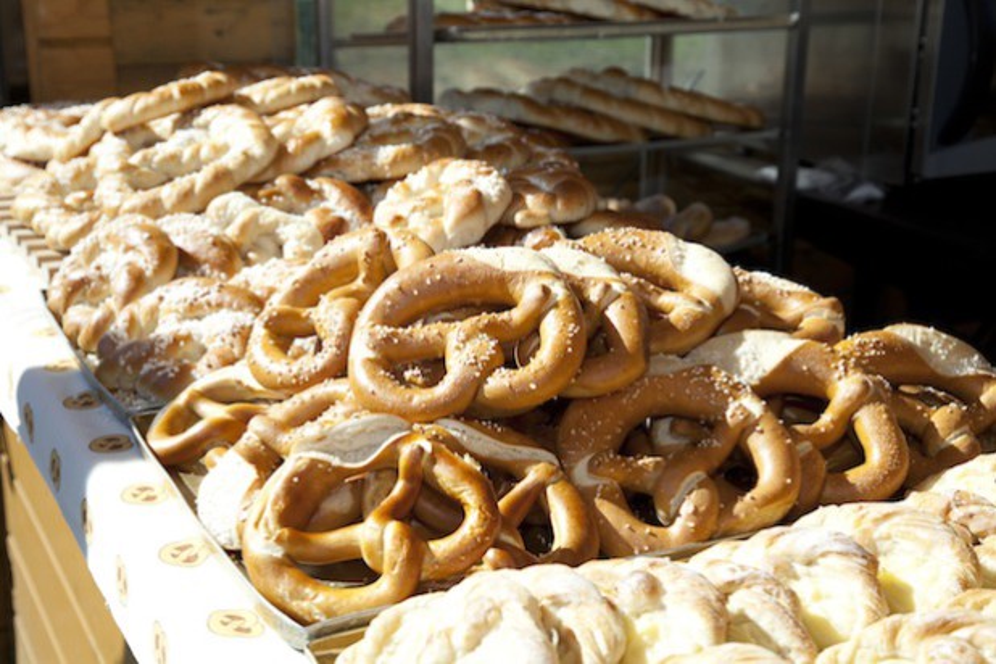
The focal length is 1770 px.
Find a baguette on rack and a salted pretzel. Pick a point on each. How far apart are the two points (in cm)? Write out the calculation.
Baguette on rack: at (543, 115), depth ≈ 226.8 cm
Salted pretzel: at (368, 535), depth ≈ 108.3 cm
Difference in the image plane ≈ 42.5 cm
Depth difference = 226.8 - 108.3 = 118.5 cm
Total distance = √(difference in the image plane² + depth difference²) = √(42.5² + 118.5²) = 125.9 cm
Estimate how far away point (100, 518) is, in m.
1.178
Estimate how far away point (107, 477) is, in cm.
120.8
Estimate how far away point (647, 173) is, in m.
2.634
